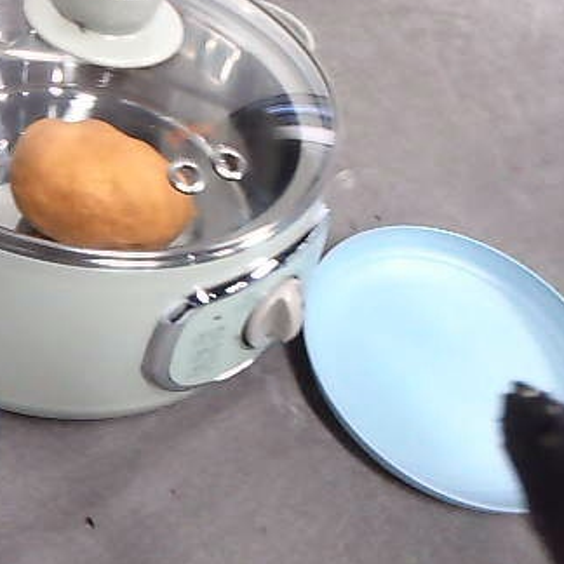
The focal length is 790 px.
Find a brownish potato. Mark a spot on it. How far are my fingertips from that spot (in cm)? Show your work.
Where the fingertips would meet: pixel (250, 411), depth ~ 13.3 cm
Brownish potato: pixel (89, 185), depth ~ 37.8 cm
Ahead = object depth - fingertip depth = 37.8 - 13.3 = 24.5 cm
Right of the fingertips ~ -7.7 cm
Down from the fingertips ~ -5.9 cm
Straight-line distance = sqrt(ahead**2 + right**2 + down**2) = sqrt(24.5**2 + (-7.7)**2 + (-5.9)**2) = 26.4 cm
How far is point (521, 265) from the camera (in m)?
0.54
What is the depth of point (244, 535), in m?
0.39
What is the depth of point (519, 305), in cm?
52.7
